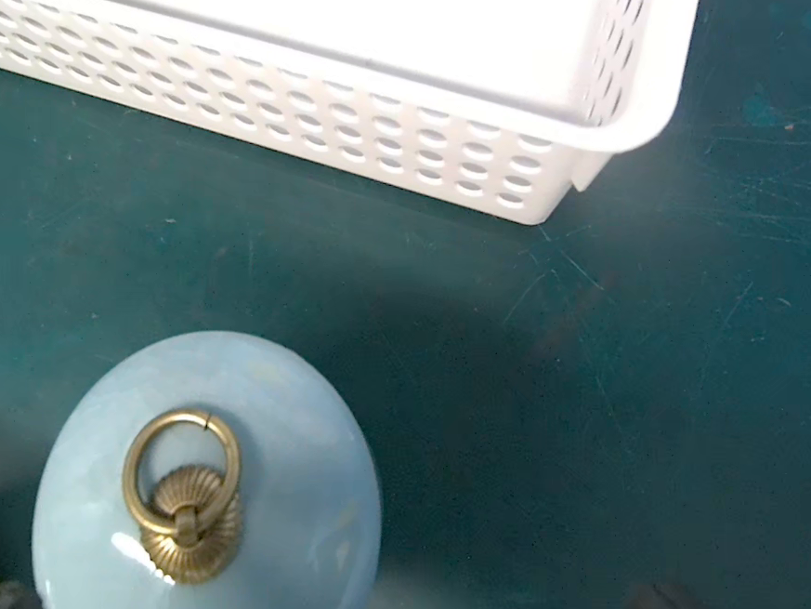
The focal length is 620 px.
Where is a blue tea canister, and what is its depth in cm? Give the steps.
Pixel: (209, 487)
Endpoints: (33, 536), (379, 536)
Size in the image = 379 - 33 = 346 px
Actual size ~ 8.1 cm
Distance from the camera = focal length * actual size / size in the image = 620 * 8.1 / 346 = 14.5 cm
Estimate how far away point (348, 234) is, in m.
0.253
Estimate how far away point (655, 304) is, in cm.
23.4
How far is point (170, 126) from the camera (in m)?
0.274
